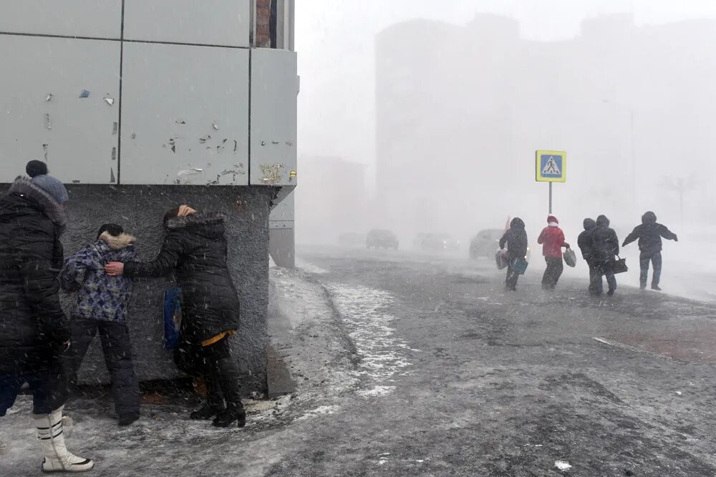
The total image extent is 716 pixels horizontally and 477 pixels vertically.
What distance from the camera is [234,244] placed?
454cm

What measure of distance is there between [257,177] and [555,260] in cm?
824

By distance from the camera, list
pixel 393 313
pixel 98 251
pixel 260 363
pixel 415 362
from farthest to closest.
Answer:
pixel 393 313
pixel 415 362
pixel 260 363
pixel 98 251

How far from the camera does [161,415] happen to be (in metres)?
4.12

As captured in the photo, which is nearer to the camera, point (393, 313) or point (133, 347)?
point (133, 347)

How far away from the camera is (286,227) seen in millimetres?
13367

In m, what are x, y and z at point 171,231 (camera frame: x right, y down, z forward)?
(-1.42, -0.05, 3.99)

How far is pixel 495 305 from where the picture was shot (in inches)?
366

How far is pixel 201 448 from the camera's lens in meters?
3.52

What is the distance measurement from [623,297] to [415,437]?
800 cm

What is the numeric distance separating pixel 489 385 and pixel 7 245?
3.83m

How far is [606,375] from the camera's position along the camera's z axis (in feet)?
16.4

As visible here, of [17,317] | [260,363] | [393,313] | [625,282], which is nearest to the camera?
[17,317]

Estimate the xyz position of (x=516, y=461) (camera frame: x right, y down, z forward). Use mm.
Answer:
(960, 1352, 3180)

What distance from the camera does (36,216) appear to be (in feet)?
10.5

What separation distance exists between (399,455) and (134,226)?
2790mm

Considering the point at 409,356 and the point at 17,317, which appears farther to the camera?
the point at 409,356

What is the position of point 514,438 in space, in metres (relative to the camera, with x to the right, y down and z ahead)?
(1.05, 1.34, 3.52)

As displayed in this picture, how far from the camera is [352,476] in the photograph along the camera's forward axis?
3033 millimetres

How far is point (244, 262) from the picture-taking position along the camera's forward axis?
456 centimetres

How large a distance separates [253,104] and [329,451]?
112 inches

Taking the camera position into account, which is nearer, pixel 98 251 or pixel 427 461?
pixel 427 461

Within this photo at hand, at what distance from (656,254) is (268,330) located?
887 centimetres
